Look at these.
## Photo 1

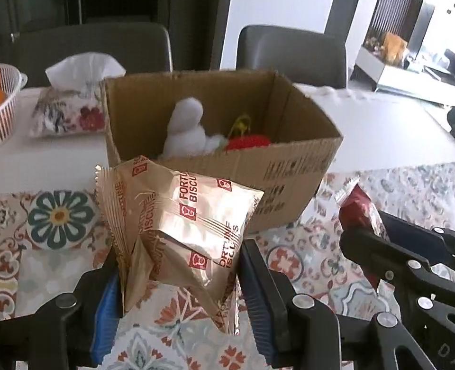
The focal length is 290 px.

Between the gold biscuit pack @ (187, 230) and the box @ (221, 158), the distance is 15.2 centimeters.
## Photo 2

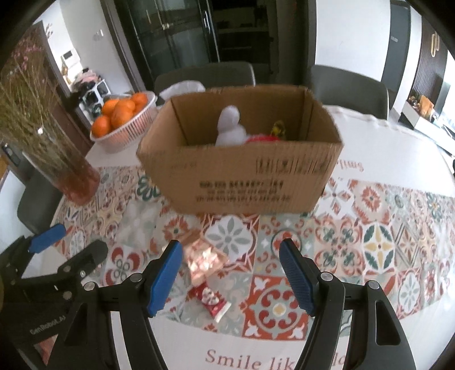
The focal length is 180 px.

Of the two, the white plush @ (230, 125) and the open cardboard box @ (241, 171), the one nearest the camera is the open cardboard box.
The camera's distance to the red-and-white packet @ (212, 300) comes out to 21.0 centimeters.
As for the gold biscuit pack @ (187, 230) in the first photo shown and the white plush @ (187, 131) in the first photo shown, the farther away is the white plush.
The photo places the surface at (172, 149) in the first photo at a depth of 35.6 centimeters.
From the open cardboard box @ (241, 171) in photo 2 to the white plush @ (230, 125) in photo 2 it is 11.9 centimeters.
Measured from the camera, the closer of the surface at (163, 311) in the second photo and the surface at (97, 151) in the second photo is the surface at (163, 311) in the second photo.
